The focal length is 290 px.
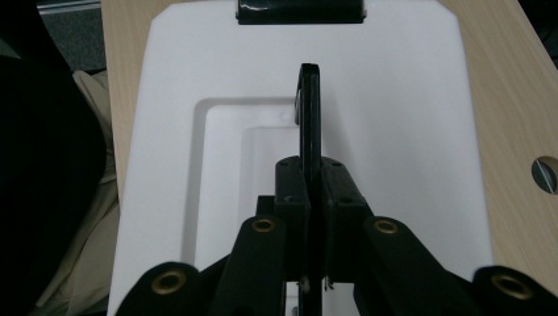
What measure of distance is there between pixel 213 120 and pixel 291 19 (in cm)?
6.7

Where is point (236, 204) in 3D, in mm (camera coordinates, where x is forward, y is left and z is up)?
(134, 20, -22)

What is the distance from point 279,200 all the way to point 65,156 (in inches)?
15.93

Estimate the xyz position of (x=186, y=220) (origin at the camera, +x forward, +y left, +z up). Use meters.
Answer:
(0.130, 0.042, -0.028)

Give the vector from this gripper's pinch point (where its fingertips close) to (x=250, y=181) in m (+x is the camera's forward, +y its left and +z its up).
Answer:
(0.023, 0.022, -0.004)

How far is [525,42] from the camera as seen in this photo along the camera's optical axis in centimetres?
41.2

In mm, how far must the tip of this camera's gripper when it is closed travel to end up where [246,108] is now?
59

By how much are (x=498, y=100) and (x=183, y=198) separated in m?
0.435

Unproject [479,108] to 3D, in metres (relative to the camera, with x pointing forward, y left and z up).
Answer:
(0.380, -0.269, 0.066)

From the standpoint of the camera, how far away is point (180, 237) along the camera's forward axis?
0.125m

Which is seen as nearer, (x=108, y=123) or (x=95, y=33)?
(x=108, y=123)

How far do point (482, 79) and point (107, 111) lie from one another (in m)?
0.550

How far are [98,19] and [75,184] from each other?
3.533 feet

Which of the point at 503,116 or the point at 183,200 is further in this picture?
the point at 503,116

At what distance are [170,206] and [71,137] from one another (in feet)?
1.128

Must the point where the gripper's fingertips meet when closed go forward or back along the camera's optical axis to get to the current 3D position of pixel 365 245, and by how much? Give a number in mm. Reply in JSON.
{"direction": "back", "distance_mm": 45}

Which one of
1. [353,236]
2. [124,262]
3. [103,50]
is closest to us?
[353,236]

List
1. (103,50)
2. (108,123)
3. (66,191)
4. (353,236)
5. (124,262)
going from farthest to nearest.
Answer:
(103,50) > (108,123) > (66,191) > (124,262) > (353,236)

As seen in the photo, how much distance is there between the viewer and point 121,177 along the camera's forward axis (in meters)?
0.331

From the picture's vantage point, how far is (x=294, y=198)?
7.7 centimetres

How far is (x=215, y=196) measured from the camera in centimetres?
13.8

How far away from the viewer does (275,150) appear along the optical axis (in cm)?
13.7

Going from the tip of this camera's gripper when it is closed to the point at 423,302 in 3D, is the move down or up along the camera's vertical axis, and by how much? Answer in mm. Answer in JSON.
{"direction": "down", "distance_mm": 18}

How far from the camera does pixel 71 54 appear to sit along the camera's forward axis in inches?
43.01

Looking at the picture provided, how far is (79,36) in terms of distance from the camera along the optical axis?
1.116 meters

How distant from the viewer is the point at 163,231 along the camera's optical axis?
4.98 inches

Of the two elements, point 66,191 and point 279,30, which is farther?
point 66,191
